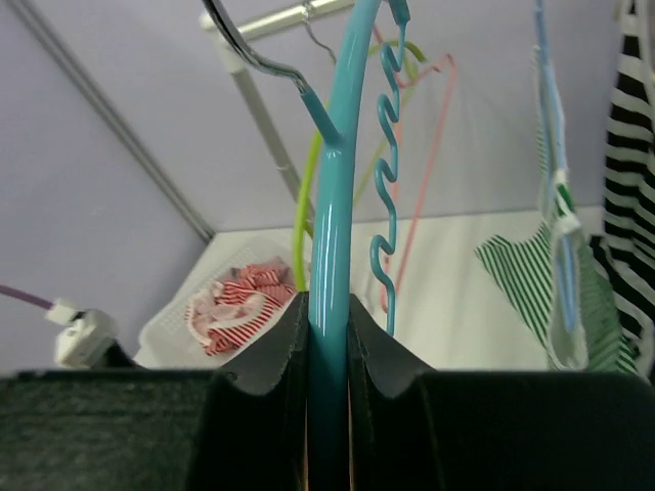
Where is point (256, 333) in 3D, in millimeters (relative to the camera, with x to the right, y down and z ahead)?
(-134, 150, 713)

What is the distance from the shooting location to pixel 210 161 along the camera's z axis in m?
0.963

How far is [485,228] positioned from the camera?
31.42 inches

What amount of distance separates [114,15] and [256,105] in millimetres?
493

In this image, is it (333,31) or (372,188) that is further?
(372,188)

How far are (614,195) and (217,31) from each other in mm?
555

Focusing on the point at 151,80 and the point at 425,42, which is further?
the point at 151,80

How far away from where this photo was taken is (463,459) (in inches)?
1.16

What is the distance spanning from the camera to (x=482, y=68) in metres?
0.620

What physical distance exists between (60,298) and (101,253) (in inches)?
5.15

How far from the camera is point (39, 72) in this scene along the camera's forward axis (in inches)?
31.74

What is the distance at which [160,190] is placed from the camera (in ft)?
3.489

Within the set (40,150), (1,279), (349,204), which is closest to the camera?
(349,204)

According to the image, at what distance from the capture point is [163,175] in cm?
104.6

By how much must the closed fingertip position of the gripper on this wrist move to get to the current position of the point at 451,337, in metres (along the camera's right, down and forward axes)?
(0.201, 0.125, 0.514)

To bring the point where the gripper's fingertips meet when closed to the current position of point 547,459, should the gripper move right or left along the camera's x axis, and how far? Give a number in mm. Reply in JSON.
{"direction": "right", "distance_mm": 18}

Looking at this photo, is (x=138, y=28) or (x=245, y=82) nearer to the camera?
(x=245, y=82)

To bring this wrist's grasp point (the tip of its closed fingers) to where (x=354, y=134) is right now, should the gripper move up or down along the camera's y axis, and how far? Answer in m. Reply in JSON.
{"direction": "up", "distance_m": 0.056}

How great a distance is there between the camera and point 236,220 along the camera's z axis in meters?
1.115

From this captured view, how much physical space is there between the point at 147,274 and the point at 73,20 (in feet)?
1.872

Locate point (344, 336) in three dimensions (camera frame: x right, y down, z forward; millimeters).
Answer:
(3, 23, 108)

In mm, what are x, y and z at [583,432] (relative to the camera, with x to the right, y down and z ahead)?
(20, 14, 31)

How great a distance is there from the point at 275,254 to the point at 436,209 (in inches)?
14.29

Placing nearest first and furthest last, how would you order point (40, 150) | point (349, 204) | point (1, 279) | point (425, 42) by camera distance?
point (349, 204), point (425, 42), point (1, 279), point (40, 150)

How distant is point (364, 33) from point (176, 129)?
874 mm

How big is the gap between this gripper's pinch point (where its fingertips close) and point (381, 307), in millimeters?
622

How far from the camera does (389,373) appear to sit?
0.250 feet
